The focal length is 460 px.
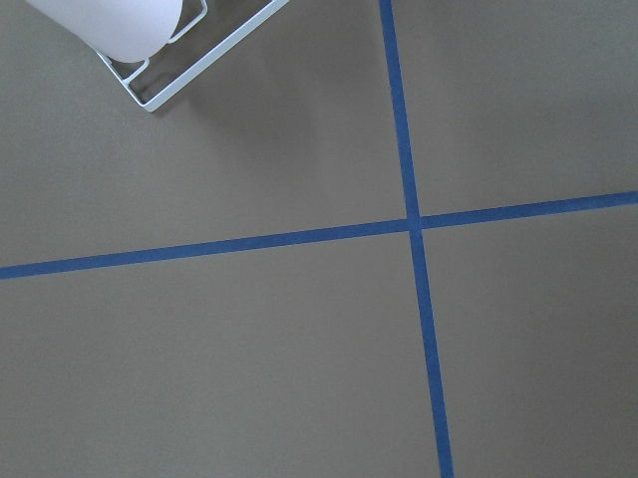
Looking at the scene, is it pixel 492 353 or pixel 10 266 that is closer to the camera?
pixel 492 353

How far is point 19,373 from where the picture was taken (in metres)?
0.37

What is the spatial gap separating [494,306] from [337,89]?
0.675 ft

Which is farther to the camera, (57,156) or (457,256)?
(57,156)

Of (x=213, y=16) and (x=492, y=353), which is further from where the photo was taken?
(x=213, y=16)

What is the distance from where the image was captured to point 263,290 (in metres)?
0.36

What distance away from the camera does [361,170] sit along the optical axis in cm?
36.0

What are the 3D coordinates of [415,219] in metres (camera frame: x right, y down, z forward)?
(0.073, -0.017, 0.355)

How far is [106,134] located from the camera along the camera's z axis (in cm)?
37.9

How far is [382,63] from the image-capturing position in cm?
36.2

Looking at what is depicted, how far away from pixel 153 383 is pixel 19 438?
4.75 inches

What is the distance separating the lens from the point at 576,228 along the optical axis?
0.34 meters

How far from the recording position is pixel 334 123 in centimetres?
36.3

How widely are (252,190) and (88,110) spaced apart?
0.507ft

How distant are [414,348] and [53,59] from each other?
0.38 m

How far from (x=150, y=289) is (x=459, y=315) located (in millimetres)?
241

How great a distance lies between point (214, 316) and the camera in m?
0.36

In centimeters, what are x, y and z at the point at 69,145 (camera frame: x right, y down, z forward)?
(-20.6, -7.9, 38.1)

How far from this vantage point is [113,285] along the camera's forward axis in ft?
1.22

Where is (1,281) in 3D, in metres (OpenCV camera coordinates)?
(-0.262, 0.033, 0.381)

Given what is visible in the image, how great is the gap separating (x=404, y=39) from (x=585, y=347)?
270mm
